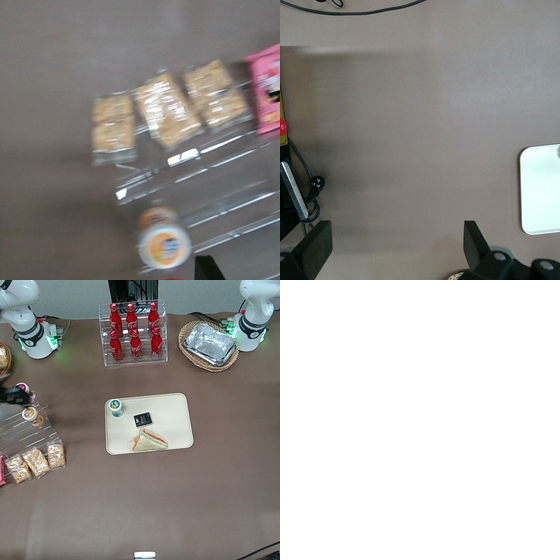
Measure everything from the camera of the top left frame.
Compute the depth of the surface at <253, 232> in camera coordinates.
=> 59.3 cm
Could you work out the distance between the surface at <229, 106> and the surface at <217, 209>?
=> 18.5 cm
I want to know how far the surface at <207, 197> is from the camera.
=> 59.0 cm
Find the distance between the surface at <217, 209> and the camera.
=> 59.3 cm
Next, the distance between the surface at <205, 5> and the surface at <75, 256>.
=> 47.6 cm
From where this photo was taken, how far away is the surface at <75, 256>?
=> 59.4 cm
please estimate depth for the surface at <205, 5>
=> 55.0 cm
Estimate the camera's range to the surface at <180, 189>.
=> 58.6 cm
